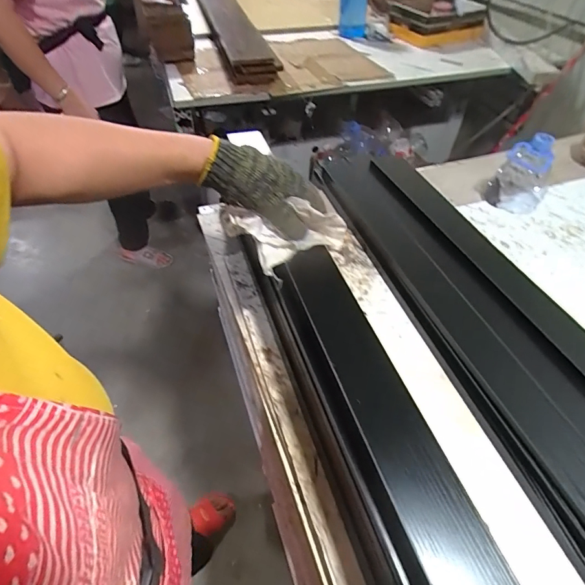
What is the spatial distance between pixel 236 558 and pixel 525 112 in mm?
1758

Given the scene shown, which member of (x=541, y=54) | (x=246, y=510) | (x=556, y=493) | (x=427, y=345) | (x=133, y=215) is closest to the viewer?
(x=556, y=493)

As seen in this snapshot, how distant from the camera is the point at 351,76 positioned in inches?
51.77

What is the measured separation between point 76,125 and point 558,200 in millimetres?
806

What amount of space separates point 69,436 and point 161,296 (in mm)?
1654

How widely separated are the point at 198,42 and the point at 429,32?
0.908 meters

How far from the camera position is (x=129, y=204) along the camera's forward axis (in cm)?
174.8

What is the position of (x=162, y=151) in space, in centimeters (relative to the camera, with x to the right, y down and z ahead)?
(-12.7, -13.8, 37.5)

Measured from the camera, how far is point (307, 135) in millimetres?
1681

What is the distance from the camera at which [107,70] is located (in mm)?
1269

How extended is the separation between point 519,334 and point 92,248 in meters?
2.191

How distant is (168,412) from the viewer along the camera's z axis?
144.2cm

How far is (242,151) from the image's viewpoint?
400 mm

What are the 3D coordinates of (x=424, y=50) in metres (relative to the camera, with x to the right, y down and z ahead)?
(0.528, -0.966, 1.521)

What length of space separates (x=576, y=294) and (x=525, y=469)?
313 millimetres

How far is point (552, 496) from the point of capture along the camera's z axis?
0.366 metres

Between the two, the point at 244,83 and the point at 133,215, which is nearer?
the point at 244,83

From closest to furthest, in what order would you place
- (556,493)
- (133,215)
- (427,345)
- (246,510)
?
(556,493)
(427,345)
(246,510)
(133,215)

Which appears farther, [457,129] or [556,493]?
[457,129]

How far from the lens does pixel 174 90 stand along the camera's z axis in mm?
1201

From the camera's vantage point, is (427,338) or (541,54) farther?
(541,54)

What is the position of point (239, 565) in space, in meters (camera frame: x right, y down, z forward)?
(-0.153, 0.783, 1.093)

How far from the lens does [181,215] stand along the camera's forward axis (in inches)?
91.21
